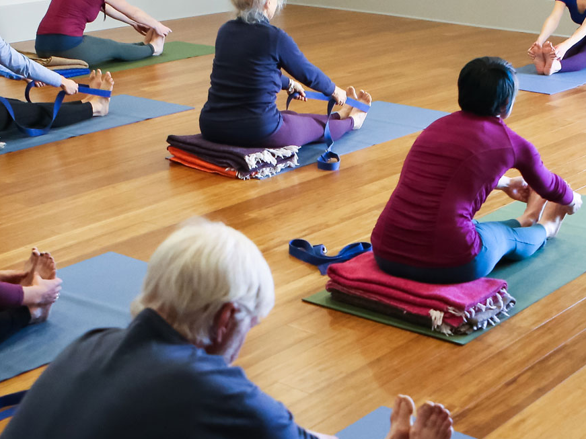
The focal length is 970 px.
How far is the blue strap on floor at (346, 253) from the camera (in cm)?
334.2
